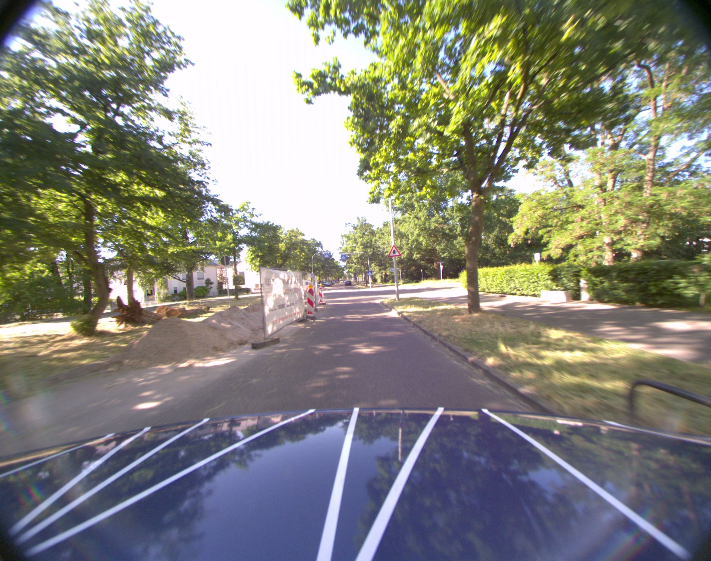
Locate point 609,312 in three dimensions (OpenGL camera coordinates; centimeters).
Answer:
(766, -88, -758)

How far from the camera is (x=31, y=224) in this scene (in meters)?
5.97

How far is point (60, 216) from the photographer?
9105mm

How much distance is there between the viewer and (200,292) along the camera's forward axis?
4677cm

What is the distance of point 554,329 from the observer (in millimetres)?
6344

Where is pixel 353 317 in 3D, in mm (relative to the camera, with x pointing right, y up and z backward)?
(-133, -1537, -11228)

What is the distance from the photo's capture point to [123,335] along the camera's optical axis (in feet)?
29.8

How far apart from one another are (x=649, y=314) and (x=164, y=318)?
683 inches

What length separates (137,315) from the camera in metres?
10.3

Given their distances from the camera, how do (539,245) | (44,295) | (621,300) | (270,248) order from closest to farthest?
(621,300) → (44,295) → (270,248) → (539,245)

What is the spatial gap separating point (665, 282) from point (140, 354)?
42.9ft

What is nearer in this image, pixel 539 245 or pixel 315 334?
pixel 315 334

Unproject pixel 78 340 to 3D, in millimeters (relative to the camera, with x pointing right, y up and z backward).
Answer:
(-9290, -1924, -8329)

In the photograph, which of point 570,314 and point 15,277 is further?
point 15,277

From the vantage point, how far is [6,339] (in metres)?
9.77

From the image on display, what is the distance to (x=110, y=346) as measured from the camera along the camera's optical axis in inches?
293

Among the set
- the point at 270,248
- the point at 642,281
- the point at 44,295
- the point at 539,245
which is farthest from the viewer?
the point at 539,245

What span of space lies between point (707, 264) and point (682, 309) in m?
1.88

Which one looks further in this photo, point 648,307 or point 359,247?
point 359,247

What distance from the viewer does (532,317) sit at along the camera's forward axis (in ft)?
25.7

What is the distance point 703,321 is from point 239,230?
27681 millimetres

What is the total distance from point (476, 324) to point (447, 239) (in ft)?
111

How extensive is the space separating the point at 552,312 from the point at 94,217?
52.7 ft
